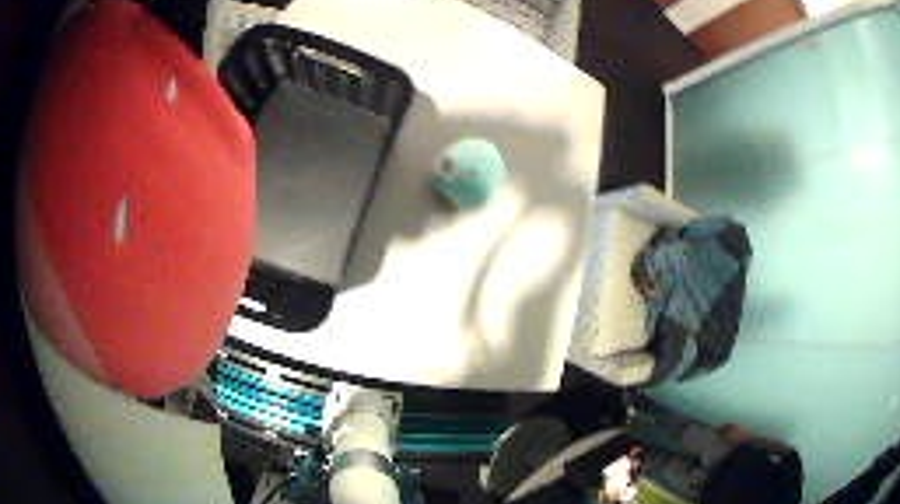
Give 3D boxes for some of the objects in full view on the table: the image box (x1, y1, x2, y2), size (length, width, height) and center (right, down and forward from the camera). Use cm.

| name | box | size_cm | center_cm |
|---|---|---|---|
| light green ball | [431, 136, 508, 210] | [10.8, 9.7, 9.9] | [2.5, -12.9, 42.2] |

